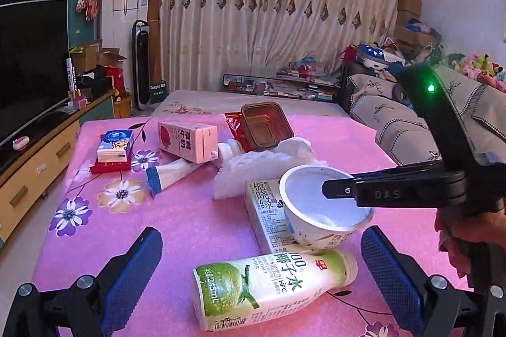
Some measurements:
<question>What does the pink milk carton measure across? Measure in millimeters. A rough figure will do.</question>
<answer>54 millimetres</answer>
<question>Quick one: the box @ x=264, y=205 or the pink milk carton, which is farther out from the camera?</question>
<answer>The pink milk carton</answer>
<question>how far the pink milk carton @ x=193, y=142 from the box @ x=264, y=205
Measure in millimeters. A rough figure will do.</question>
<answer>142 millimetres</answer>
